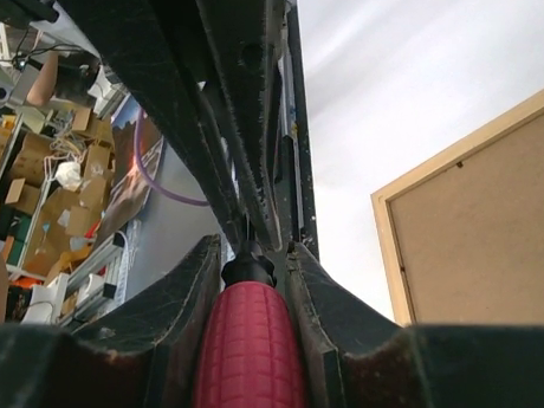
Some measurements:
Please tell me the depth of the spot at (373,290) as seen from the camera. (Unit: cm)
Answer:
The spot at (373,290) sits about 42.8 centimeters away.
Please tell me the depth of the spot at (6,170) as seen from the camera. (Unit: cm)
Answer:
The spot at (6,170) sits about 367.7 centimeters away.
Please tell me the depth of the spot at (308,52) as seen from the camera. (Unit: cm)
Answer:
The spot at (308,52) sits about 67.5 centimeters away.
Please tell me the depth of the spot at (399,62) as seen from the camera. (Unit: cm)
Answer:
The spot at (399,62) sits about 51.0 centimeters away.
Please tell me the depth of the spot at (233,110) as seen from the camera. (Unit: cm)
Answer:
The spot at (233,110) sits about 15.0 centimeters away.
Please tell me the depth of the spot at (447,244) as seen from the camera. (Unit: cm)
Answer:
The spot at (447,244) sits about 37.8 centimeters away.
